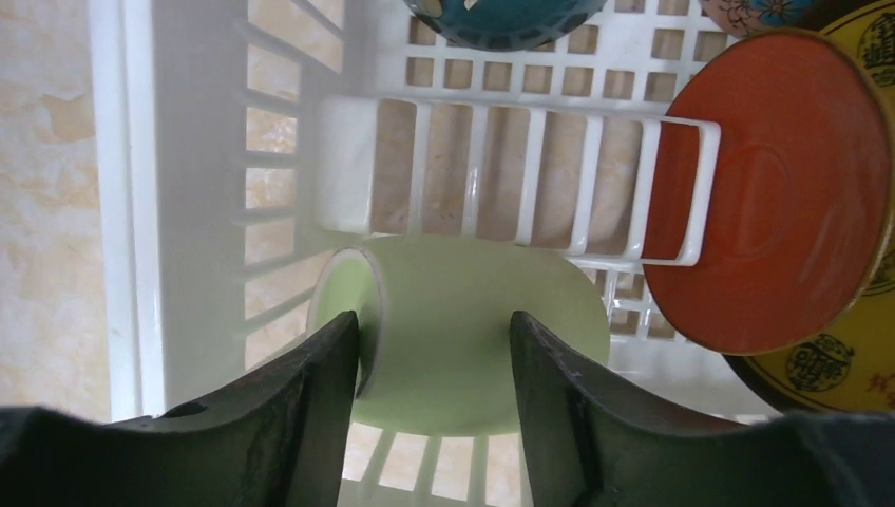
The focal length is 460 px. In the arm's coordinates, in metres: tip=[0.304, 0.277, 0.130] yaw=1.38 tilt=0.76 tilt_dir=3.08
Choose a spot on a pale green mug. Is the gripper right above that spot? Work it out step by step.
Pale green mug: pixel (465, 329)
Spot straight below the gripper: (435, 319)
Gap right in the picture ~ 0.010 m
Gap up in the picture ~ -0.003 m
Picture right, in the arm's axes = (cos(yaw), sin(yaw)) = (cos(1.38), sin(1.38)) = (0.190, 0.982)
Picture up, in the arm's axes = (-sin(yaw), cos(yaw)) = (-0.982, 0.190)
Move = gap right * picture right + gap up * picture up = 0.010 * (0.190, 0.982) + (-0.003) * (-0.982, 0.190) = (0.005, 0.009) m
Goal = tip + move = (0.304, 0.277) + (0.005, 0.009) = (0.309, 0.286) m
Distance to move = sqrt(0.005**2 + 0.009**2) = 0.010 m
Lined up (within 0.02 m)? 0.010 < 0.02, so yes
